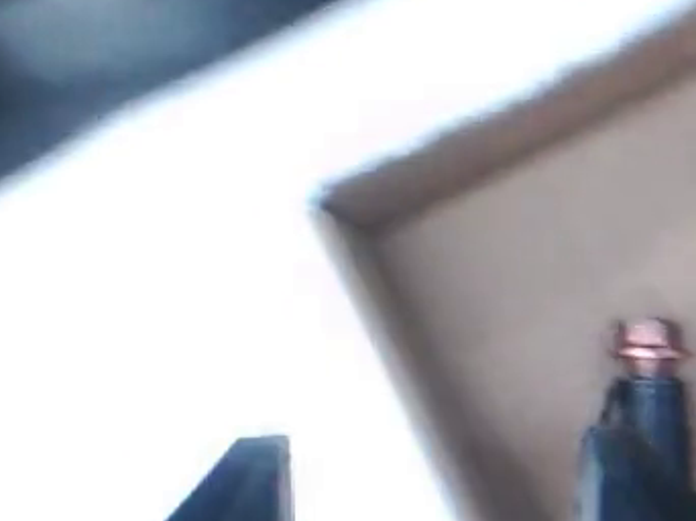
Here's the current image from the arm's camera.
1. Point to the box, then give the depth in cm. If it isn't there, say "missing".
(444,326), 33.7 centimetres
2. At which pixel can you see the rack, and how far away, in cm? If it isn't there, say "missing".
missing
3. Depth to the spot at pixel (467,157), please. Use a full sentence.
Measured from the camera, the spot at pixel (467,157) is 34.0 centimetres away.
